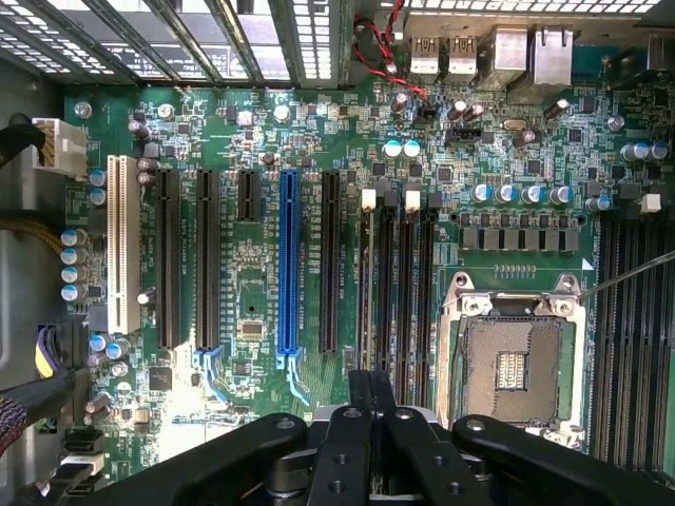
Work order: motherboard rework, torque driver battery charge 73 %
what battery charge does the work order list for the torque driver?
The work order lists the torque driver battery charge as 73 %.
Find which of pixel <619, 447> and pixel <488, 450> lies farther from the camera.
Pixel <619, 447>.
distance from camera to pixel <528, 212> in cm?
About 21.1 cm.
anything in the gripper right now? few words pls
Nothing visible in it
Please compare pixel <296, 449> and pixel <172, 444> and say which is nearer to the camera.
Pixel <296, 449>.
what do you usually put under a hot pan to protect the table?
A trivet
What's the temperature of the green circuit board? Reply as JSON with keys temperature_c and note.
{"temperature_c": null, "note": "can't tell from a photo"}
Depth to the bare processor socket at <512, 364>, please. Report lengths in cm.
About 21.3 cm.
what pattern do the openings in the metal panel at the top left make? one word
Grid
